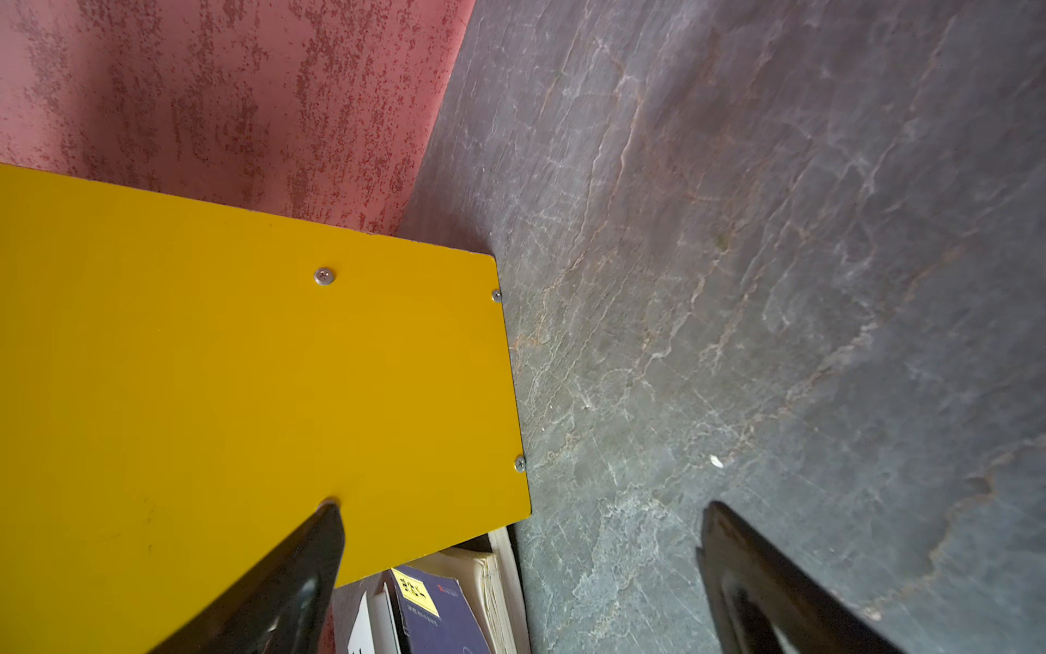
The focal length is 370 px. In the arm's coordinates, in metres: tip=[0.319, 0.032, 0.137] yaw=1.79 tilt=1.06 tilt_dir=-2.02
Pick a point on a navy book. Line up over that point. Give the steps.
Navy book: at (441, 628)
Spot straight below the gripper: (737, 453)
Gap right in the image: about -0.222 m
Gap up in the image: about -0.167 m
Image right, in the arm's axes = (cos(yaw), sin(yaw)) = (cos(1.79), sin(1.79)) = (-0.217, 0.976)
Image up, in the arm's axes = (-sin(yaw), cos(yaw)) = (-0.976, -0.217)
Move = gap right * image right + gap up * image up = -0.222 * (-0.217, 0.976) + (-0.167) * (-0.976, -0.217) = (0.211, -0.180) m
Goal = tip + move = (0.319, 0.032) + (0.211, -0.180) = (0.530, -0.148) m
Distance to move = sqrt(0.211^2 + (-0.180)^2) = 0.277 m
Lined up before moving (within 0.02 m)? 0.277 >= 0.02, so no
